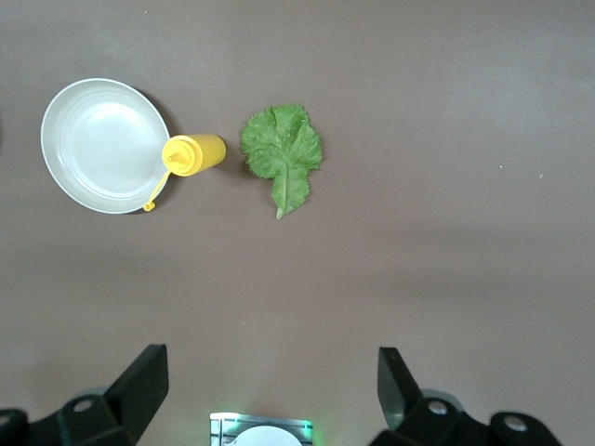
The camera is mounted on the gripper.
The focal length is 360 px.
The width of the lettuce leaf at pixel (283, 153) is 10.9cm.
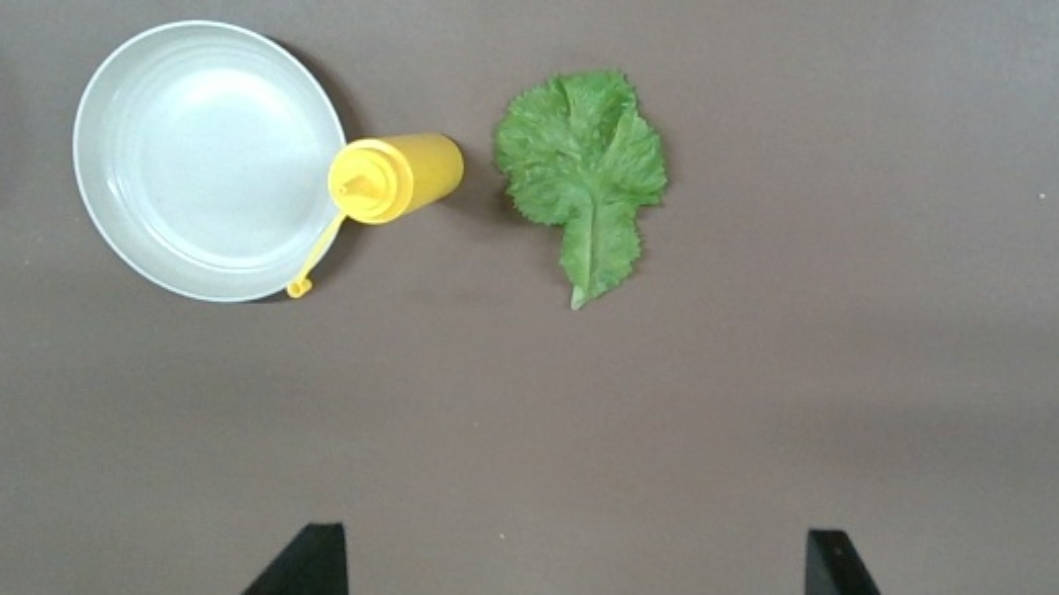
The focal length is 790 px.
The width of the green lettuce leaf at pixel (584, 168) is 11.0cm.
